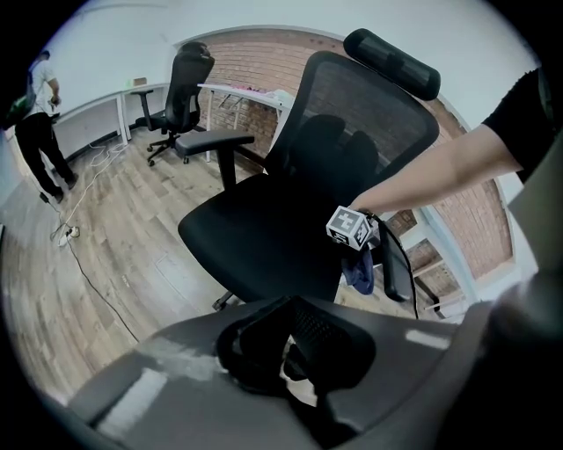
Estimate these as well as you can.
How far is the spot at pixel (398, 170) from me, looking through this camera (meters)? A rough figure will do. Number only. 0.35
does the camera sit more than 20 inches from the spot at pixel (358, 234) No.
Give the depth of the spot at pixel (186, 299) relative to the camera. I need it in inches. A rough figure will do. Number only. 21
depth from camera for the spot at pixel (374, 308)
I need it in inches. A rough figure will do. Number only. 35
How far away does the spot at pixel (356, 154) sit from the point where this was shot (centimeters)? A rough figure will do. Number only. 38
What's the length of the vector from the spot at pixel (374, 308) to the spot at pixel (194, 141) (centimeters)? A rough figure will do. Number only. 141
